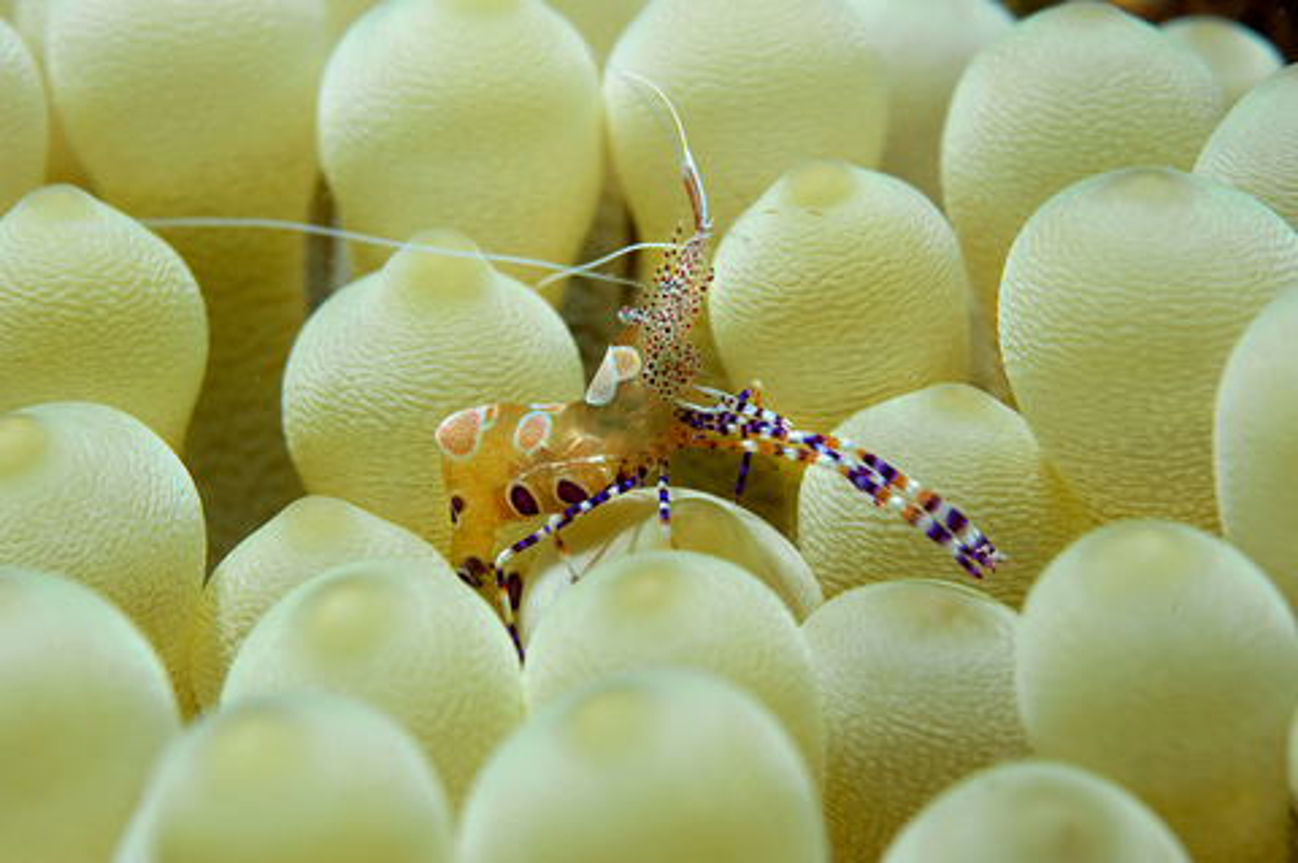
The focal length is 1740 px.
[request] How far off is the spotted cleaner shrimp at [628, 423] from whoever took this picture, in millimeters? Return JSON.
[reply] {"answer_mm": 85}
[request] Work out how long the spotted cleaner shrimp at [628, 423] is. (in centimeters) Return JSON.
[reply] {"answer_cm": 4.5}
